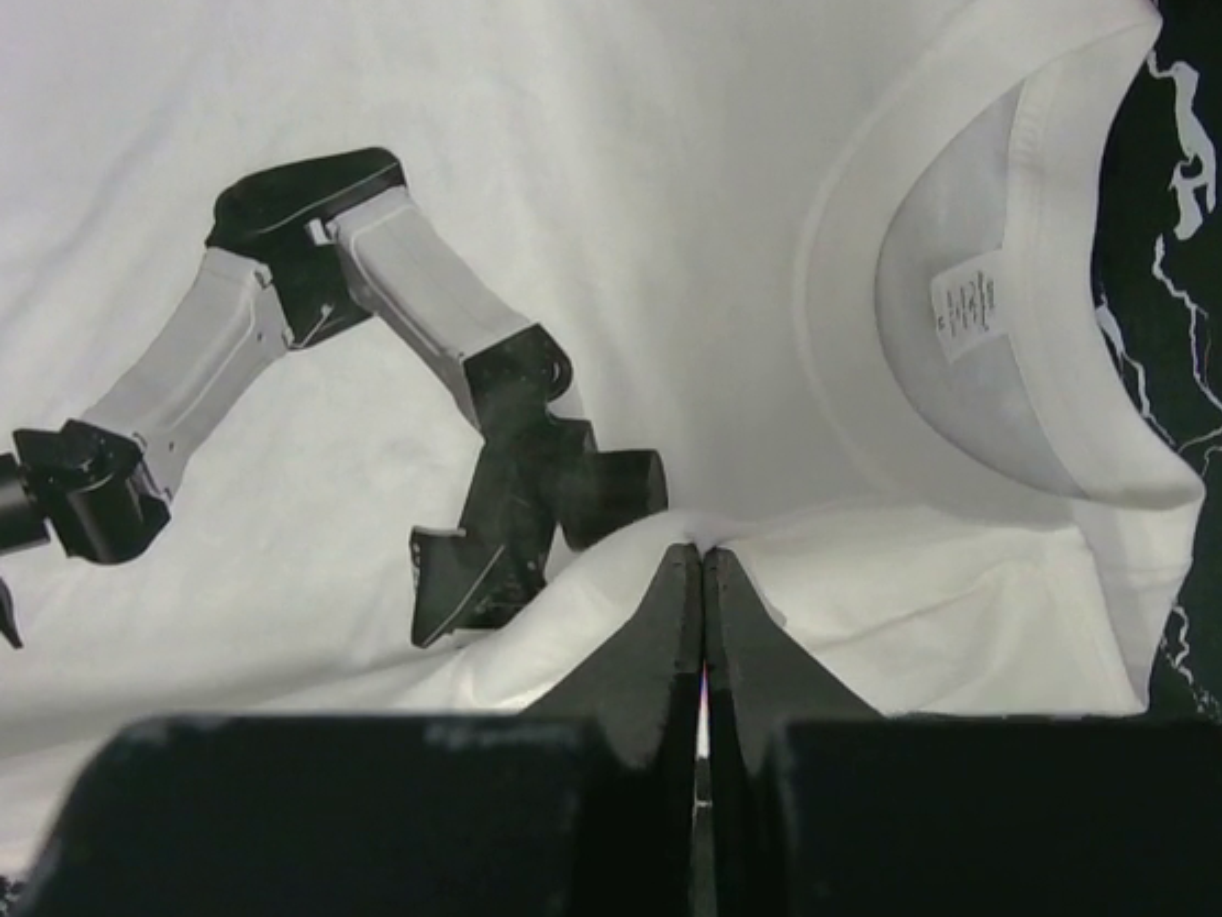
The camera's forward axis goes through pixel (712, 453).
[request] I need the 3D location of the small tag in the camera's coordinate frame (x forward, y left, z up). What is it in cm?
[reply] (28.1, -8.2, 5.3)
